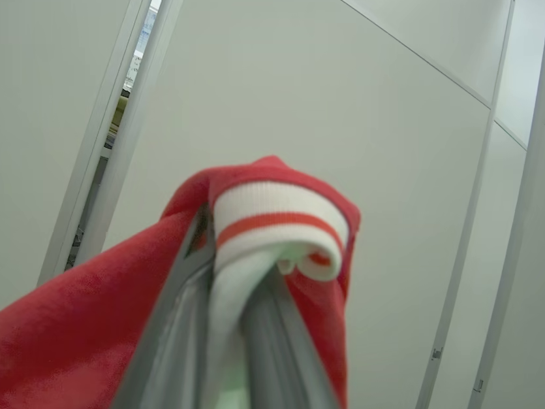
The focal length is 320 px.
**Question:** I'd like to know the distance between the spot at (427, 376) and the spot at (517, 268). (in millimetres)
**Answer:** Around 395 mm.

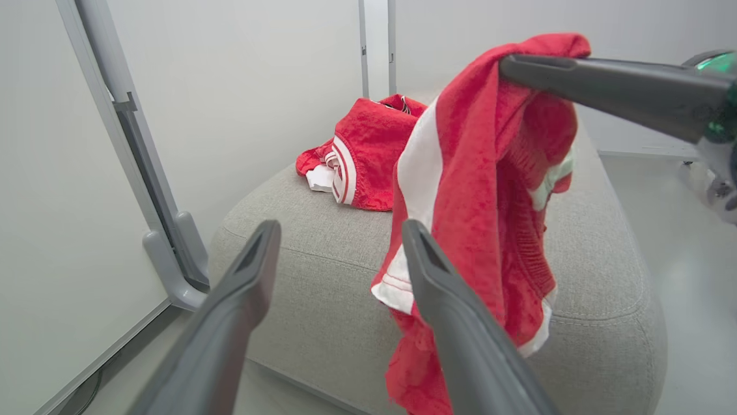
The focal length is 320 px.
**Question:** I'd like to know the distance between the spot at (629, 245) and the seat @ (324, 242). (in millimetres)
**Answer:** Around 322 mm.

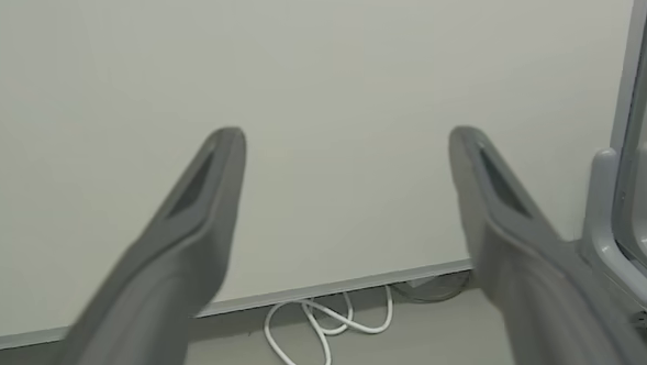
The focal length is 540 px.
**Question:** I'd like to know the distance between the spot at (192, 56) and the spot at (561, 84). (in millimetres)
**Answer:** Around 500 mm.

